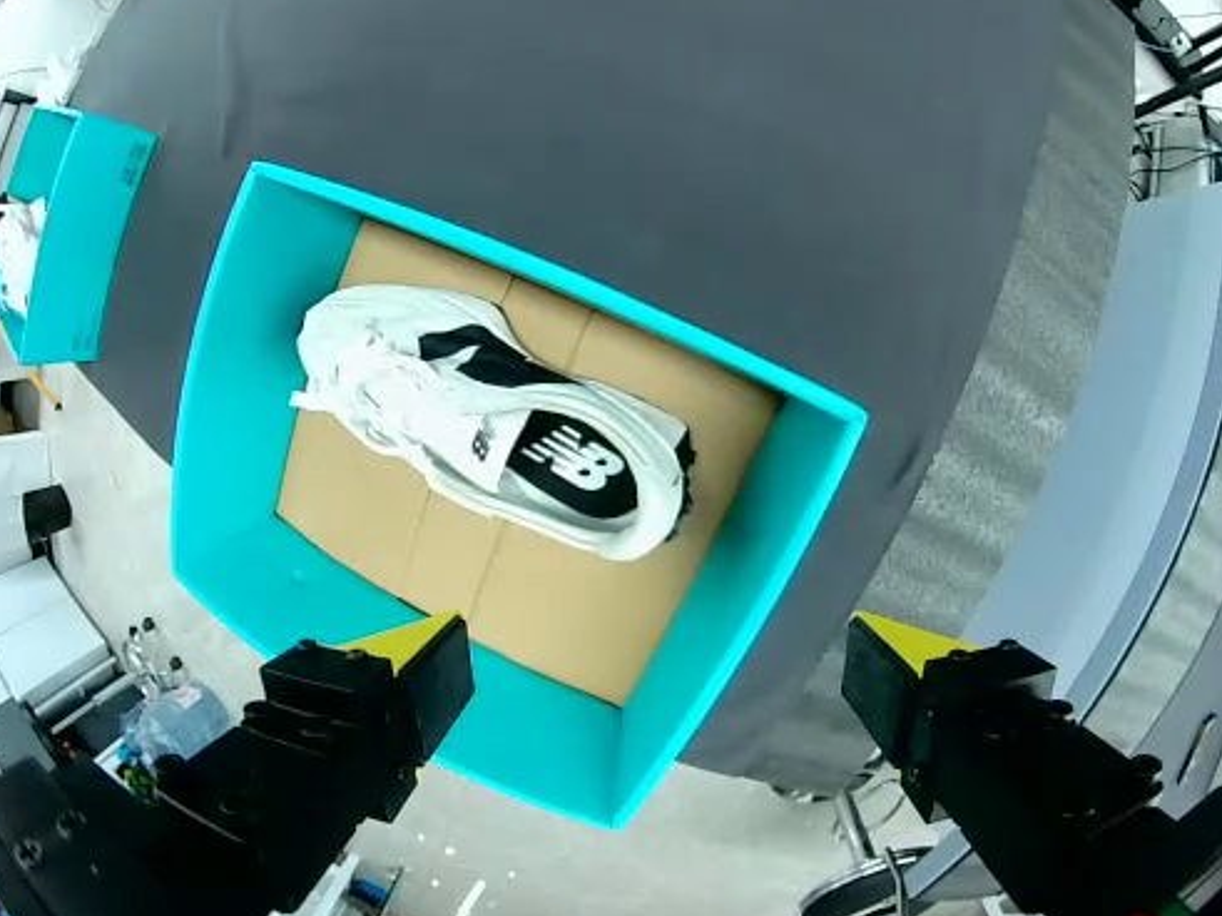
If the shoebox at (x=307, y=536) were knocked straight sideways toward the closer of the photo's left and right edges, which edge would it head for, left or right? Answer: Left
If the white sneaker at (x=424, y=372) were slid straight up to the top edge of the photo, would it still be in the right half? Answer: No
